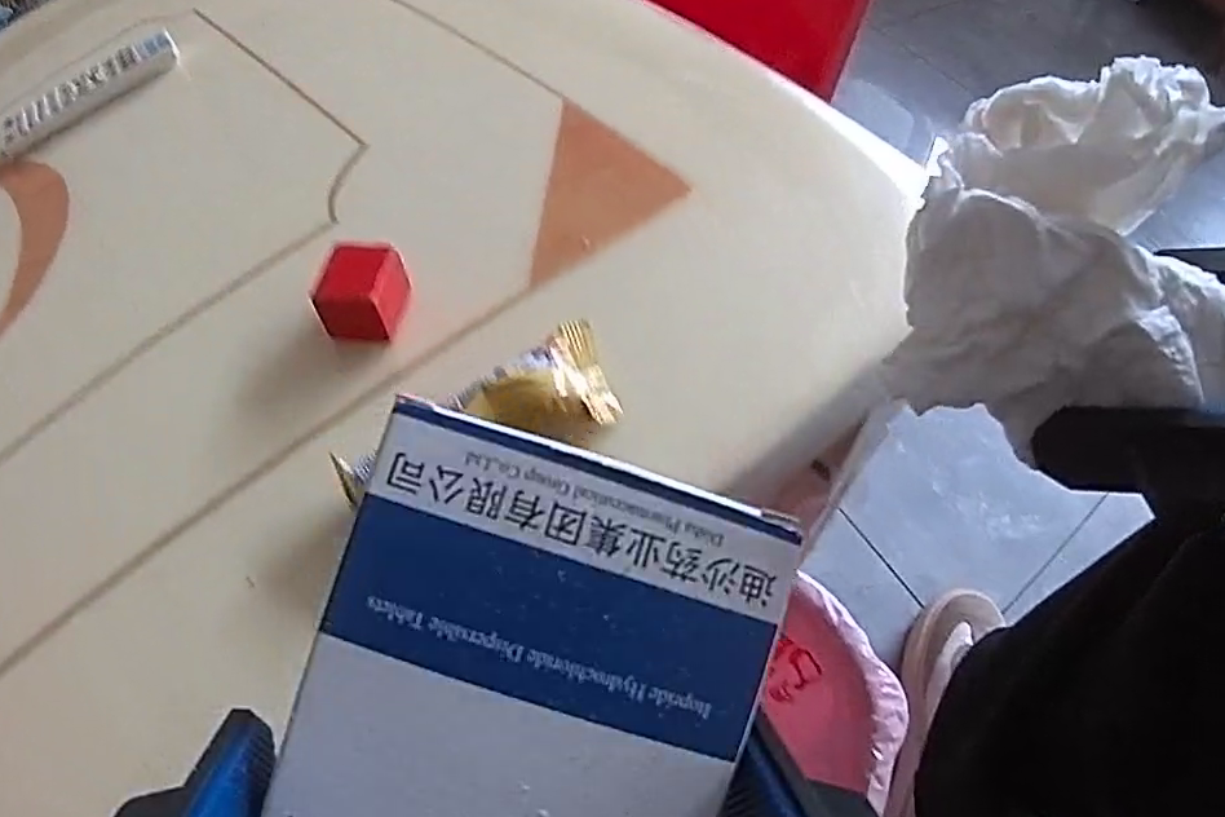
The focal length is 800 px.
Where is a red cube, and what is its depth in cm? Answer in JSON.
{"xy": [361, 292], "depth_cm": 30.1}
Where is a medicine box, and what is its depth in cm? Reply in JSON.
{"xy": [539, 738], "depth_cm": 10.4}
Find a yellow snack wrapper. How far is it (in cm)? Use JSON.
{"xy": [545, 376], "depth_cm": 28.0}
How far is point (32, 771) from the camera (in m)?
0.266
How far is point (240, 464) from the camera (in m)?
0.311
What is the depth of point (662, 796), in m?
0.103
